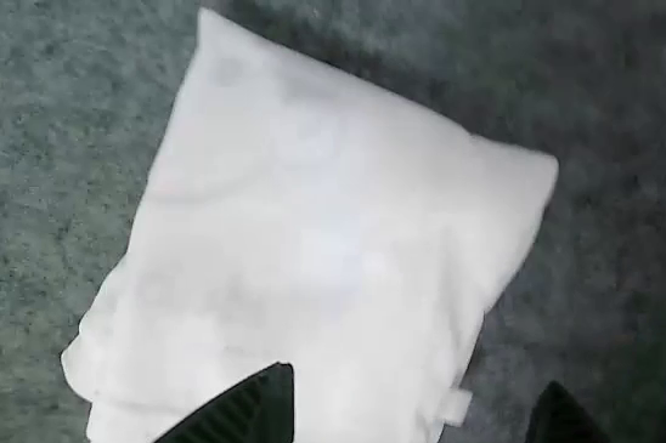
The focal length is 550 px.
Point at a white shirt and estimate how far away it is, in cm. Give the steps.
Position in the image: (321, 266)
Edges: (132, 224), (469, 360)
Size in the image = √((469 - 132)² + (360 - 224)²) = 363 px
Physical size ≈ 15.6 cm
Depth = focal length · physical size / size in the image = 550 · 15.6 / 363 = 23.6 cm
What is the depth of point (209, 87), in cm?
21.8
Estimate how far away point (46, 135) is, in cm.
22.6
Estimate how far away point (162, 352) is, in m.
0.246
